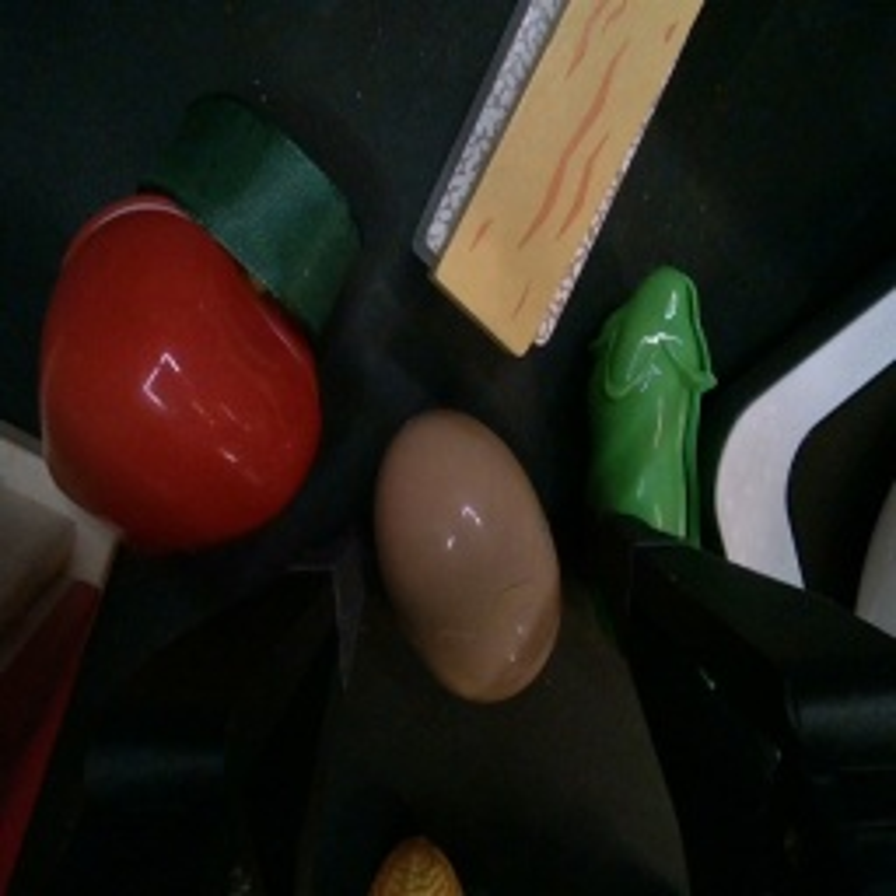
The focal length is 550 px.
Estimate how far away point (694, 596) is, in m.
0.092
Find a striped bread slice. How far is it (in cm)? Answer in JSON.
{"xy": [572, 127], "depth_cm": 12.7}
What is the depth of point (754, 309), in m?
0.184
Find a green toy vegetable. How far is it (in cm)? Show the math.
Pixel: (656, 407)
Edges: (590, 398), (698, 409)
Size in the image = √((698 - 590)² + (409 - 398)²) = 109 px
Real size ≈ 2.8 cm
Distance from the camera = focal length × real size / size in the image = 550 × 2.8 / 109 = 14.1 cm
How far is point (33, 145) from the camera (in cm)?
13.1
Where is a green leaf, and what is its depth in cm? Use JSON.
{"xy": [267, 201], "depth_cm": 11.5}
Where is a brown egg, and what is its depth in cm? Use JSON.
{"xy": [467, 551], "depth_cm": 12.7}
